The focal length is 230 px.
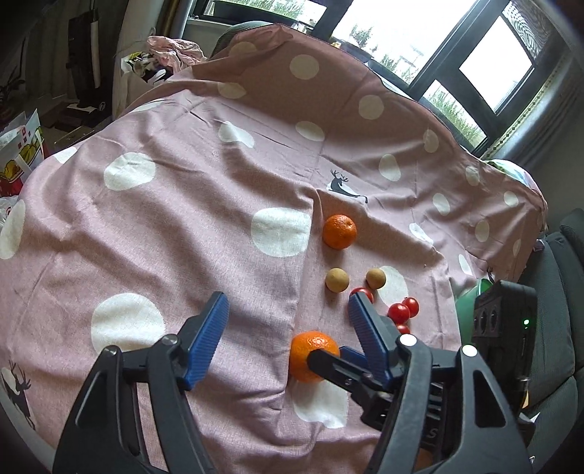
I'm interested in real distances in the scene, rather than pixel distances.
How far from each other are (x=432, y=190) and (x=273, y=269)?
517mm

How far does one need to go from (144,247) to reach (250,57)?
47.3cm

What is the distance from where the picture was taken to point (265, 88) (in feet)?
1.385

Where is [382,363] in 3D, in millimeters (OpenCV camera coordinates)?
(32, 44, 66)

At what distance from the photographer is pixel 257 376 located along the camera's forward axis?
138 millimetres

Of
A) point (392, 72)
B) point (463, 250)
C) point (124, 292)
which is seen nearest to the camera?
point (124, 292)

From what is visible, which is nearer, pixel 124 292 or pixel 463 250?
pixel 124 292

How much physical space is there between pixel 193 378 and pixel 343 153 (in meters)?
0.460

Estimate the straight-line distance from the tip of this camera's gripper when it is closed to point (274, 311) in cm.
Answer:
5.4

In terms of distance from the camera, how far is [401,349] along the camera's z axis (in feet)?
0.225

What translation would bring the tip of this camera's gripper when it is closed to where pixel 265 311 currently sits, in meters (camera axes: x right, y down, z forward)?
(-0.022, 0.024, 0.042)

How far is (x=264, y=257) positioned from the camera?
21.3 cm

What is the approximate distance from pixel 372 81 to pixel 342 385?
58.9cm

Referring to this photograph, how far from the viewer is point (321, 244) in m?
0.282

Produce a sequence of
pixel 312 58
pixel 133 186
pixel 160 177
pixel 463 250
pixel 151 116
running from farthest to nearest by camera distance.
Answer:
pixel 463 250 > pixel 312 58 > pixel 151 116 > pixel 160 177 > pixel 133 186

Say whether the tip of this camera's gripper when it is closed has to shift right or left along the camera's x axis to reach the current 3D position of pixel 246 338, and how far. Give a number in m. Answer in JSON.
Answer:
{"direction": "left", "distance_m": 0.036}

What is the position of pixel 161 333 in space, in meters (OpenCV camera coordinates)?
(-0.102, 0.073, 0.141)

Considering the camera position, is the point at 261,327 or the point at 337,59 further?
the point at 337,59

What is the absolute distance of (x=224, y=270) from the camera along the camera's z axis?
0.618 ft

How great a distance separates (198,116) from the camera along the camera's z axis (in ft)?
1.027

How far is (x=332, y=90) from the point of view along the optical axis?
1.447ft

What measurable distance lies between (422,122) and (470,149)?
1.123 m

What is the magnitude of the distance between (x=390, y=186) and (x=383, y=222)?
176 millimetres

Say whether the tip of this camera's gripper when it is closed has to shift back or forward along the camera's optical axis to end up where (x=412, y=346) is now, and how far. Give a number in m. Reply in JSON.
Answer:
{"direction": "back", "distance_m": 0.063}

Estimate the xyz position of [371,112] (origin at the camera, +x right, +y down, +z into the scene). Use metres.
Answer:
(0.192, -0.310, 0.466)

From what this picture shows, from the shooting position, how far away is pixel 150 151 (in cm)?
23.2

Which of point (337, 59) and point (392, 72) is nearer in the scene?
point (337, 59)
